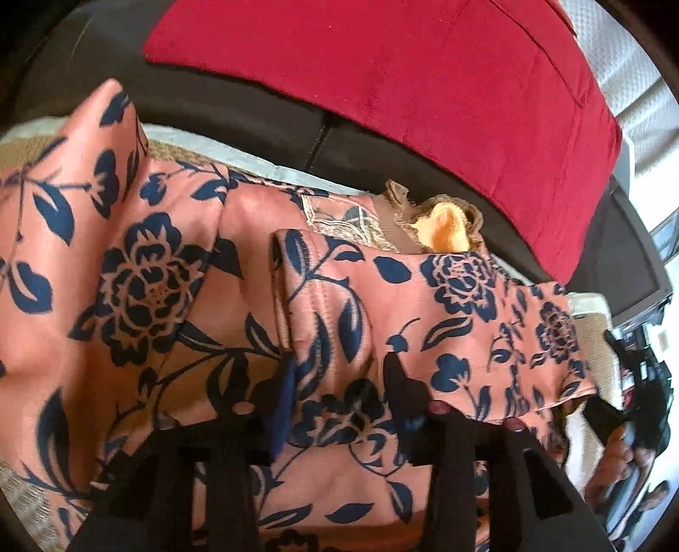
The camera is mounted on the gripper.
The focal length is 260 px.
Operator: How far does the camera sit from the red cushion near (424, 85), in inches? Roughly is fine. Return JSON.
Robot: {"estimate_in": 8}
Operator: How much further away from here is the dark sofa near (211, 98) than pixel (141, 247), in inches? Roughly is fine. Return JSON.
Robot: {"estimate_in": 3}
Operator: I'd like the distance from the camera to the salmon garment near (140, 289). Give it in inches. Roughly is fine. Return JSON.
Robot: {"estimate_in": 4}
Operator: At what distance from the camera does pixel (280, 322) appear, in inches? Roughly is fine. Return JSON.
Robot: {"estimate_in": 5}
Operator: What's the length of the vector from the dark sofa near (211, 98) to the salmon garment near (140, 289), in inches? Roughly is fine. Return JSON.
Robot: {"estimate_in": 8}
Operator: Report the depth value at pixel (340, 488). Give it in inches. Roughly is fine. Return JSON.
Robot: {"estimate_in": 4}
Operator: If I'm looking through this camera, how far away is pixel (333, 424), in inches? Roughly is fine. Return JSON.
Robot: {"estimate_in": 4}
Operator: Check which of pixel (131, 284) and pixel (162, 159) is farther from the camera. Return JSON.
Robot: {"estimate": "pixel (162, 159)"}
